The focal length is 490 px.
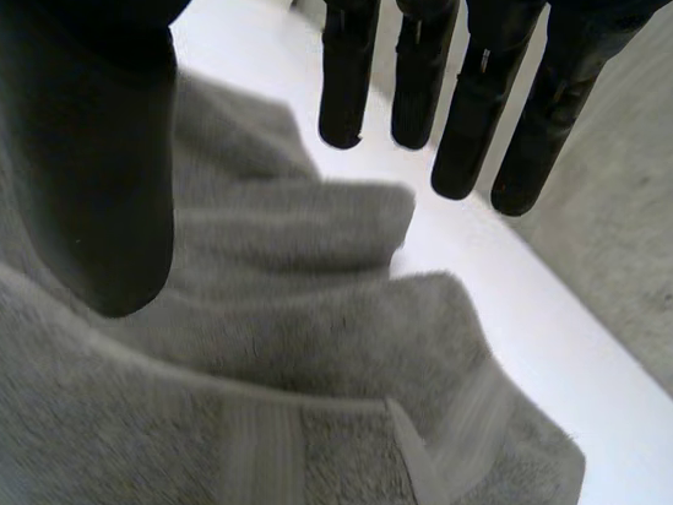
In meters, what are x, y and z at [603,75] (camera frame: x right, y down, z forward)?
(0.317, -0.210, 0.570)

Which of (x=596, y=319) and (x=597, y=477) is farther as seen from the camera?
(x=596, y=319)

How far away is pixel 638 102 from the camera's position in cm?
54.8

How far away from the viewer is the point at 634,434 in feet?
1.488

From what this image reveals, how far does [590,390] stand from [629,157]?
0.907 feet

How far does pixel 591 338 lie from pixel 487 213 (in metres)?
0.207

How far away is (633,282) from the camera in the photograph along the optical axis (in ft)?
1.853

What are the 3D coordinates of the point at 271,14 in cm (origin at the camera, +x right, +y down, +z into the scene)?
(-11.1, -40.7, 83.1)

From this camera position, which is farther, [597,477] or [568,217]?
[568,217]

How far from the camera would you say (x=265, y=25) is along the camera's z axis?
782 millimetres

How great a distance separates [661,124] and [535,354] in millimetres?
302

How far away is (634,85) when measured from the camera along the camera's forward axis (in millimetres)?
550

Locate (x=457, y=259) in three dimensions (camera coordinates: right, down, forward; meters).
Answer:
(0.134, 0.008, 0.532)

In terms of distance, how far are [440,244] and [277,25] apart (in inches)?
19.90

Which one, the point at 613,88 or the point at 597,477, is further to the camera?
the point at 613,88

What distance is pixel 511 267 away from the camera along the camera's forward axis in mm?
579

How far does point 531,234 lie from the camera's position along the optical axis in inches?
25.35

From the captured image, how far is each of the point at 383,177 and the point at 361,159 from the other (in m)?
0.037

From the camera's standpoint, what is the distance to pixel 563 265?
61.9 centimetres

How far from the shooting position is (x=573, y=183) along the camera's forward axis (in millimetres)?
604

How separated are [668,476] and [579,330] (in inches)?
6.59
